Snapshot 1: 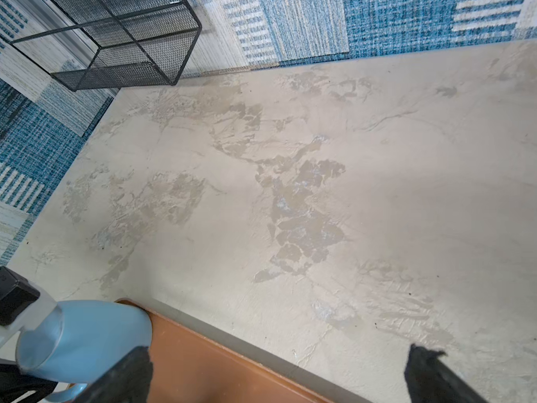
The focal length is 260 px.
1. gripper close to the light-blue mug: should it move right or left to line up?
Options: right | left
left
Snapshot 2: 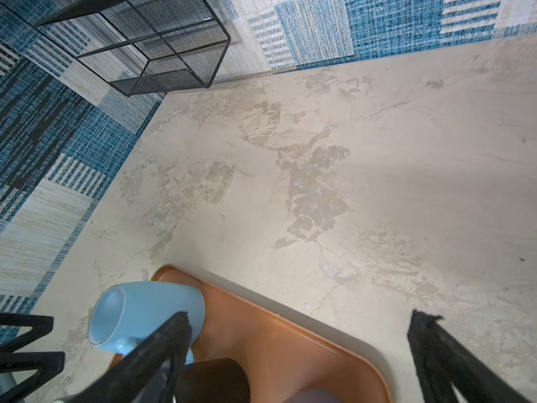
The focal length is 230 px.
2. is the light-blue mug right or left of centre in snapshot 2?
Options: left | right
left
